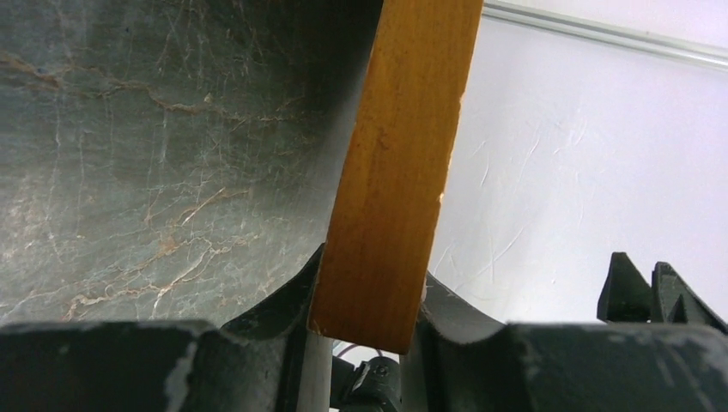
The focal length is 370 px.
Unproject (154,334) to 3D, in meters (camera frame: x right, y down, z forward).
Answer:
(-0.020, 0.012, 0.034)

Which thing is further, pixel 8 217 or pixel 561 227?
pixel 561 227

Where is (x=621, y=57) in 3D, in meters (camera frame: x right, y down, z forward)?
(0.534, -0.320, 0.781)

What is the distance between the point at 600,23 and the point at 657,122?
0.779ft

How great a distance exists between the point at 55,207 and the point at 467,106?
0.805 m

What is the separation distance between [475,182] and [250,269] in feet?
2.051

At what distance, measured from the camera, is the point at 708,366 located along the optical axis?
3.2cm

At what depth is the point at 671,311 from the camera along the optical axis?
0.356 m

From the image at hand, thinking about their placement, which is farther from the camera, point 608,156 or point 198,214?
point 608,156

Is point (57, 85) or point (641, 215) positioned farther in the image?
point (641, 215)

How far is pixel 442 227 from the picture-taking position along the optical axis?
81.3 cm

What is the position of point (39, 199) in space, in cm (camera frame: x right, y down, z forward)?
(-11.1, -0.3, 12.3)

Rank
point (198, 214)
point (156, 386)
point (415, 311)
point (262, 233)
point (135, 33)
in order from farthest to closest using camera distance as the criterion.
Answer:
point (262, 233) > point (198, 214) > point (135, 33) > point (415, 311) > point (156, 386)

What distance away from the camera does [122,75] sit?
0.444ft

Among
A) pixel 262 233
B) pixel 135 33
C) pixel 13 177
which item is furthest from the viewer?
pixel 262 233

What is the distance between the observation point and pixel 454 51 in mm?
80

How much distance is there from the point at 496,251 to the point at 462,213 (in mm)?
107

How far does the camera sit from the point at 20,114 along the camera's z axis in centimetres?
11.0

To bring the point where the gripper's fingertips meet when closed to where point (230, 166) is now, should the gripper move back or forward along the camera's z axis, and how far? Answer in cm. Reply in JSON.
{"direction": "forward", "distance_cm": 6.7}

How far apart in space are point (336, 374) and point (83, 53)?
1.565ft

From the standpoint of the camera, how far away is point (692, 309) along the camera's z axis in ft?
1.156

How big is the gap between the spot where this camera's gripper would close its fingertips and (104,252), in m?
0.110

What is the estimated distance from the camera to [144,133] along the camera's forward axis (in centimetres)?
15.3

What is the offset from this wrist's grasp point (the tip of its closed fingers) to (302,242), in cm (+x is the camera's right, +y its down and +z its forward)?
(-6.5, 1.6, 22.0)

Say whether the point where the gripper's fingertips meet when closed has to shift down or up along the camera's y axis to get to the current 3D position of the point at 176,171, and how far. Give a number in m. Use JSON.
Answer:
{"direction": "up", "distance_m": 0.036}

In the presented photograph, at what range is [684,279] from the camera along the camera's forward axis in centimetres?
72.2

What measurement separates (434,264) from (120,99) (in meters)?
0.731
